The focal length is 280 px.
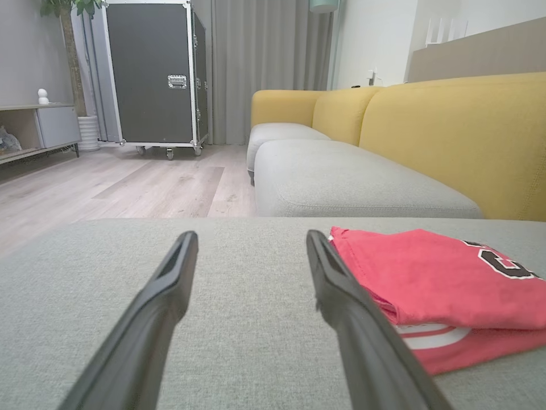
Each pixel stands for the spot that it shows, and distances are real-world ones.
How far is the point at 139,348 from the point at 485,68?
159.8cm

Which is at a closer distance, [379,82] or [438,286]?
[438,286]

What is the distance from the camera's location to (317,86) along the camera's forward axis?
141.43 inches

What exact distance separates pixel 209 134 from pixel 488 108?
3185 mm

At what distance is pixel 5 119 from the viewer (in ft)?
6.513

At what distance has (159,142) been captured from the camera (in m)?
2.533

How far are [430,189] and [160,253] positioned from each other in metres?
0.728

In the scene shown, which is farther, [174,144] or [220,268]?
[174,144]

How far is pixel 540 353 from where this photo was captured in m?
0.234

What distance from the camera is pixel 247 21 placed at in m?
3.261

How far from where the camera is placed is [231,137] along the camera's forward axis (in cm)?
366.6

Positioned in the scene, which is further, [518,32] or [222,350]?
[518,32]

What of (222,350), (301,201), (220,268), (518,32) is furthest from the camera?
(518,32)

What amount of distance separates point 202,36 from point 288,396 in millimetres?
3260

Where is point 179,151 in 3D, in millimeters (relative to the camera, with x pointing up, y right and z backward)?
(574, -996, -2911)

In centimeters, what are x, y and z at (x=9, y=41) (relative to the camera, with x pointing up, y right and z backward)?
(136.4, -216.7, -207.3)

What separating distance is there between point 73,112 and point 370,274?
10.080ft

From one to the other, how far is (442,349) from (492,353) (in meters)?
0.048

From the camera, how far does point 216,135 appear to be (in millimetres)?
3644

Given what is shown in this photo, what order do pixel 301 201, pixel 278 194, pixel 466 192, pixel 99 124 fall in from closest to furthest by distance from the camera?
pixel 301 201 → pixel 278 194 → pixel 466 192 → pixel 99 124

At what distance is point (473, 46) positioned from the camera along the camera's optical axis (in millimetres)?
1284

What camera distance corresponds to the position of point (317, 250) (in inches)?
3.71

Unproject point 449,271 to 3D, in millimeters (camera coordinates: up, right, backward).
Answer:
(-64, 168, -273)
